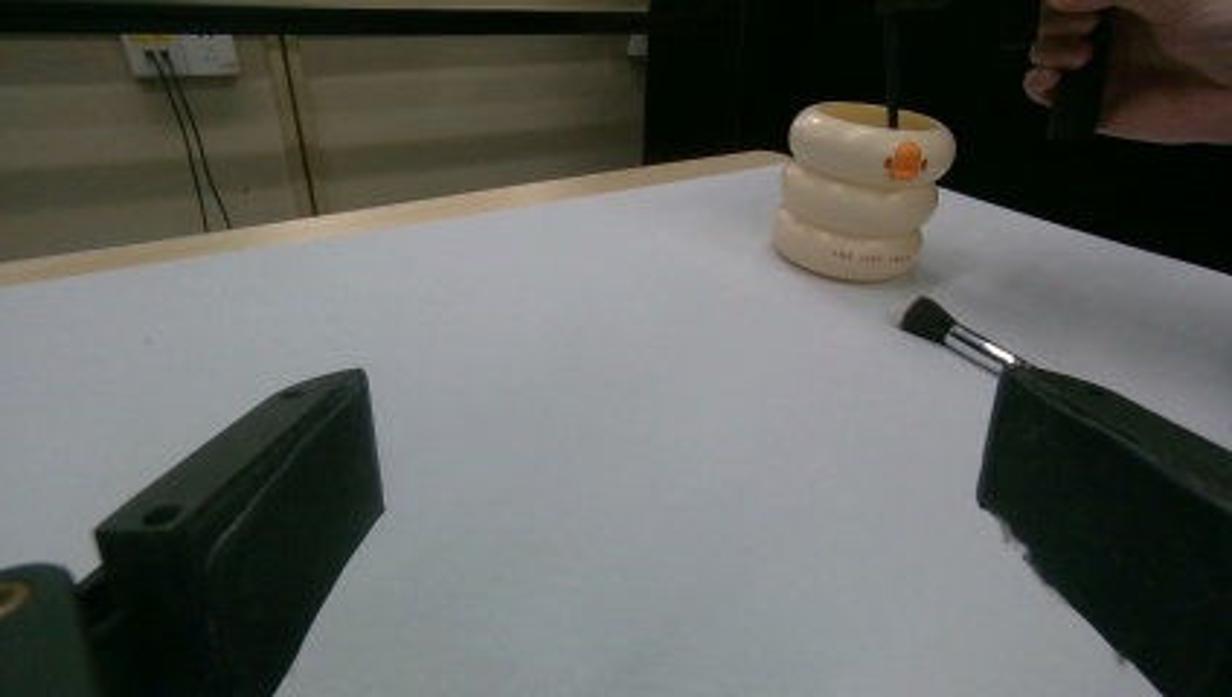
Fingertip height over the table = 10.8 cm.
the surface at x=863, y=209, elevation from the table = 5.3 cm.
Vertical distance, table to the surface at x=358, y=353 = 0.0 cm.
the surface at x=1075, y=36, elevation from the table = 15.5 cm.
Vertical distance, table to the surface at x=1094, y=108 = 12.0 cm.
